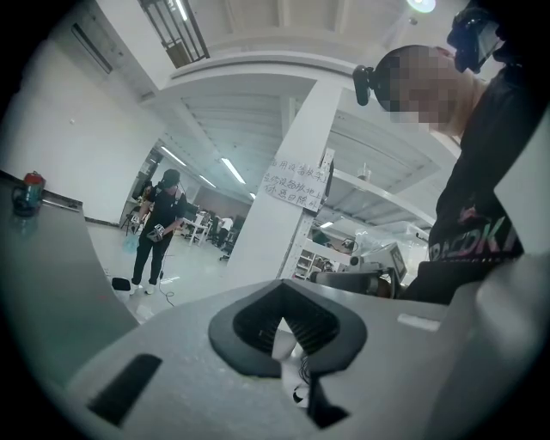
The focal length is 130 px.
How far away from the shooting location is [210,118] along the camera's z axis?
75.41 inches

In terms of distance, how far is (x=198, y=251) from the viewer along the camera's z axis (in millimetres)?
3615

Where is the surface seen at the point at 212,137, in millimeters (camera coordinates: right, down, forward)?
(-1476, -1863, 2520)

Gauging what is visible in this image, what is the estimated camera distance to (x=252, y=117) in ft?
5.544

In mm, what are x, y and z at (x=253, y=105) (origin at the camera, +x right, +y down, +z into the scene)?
(-336, -1579, 1463)

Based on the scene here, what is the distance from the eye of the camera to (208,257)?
354.7 centimetres

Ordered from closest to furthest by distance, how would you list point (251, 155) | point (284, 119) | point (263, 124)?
point (284, 119) < point (263, 124) < point (251, 155)

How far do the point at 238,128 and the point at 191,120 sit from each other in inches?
41.92

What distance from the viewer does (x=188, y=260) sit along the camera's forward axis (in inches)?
108.72

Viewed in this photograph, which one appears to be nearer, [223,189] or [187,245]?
[187,245]

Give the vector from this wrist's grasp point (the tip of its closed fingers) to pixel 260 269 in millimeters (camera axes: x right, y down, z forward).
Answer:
(-77, 164, 417)

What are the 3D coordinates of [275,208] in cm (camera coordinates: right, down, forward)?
(-0.8, -4.3, 56.2)

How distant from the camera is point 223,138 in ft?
8.099

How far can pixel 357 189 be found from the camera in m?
0.683

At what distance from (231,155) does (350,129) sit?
2.818 meters

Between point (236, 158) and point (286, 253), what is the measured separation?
3302mm

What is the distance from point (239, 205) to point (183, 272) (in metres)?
2.877

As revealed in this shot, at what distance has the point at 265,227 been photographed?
21.70 inches

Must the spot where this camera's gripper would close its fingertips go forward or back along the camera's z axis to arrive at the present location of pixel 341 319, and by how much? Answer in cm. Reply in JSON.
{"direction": "back", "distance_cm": 4.8}

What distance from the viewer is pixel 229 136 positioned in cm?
233.1

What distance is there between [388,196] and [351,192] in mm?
218

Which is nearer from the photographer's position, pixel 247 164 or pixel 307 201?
pixel 307 201

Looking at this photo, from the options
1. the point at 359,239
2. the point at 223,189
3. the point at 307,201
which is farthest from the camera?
the point at 223,189

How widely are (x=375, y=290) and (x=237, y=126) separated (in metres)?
2.670

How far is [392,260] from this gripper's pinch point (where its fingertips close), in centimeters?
18.8

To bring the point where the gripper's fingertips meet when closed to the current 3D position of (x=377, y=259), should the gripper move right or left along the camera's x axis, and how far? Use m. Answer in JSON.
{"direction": "right", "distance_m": 0.166}
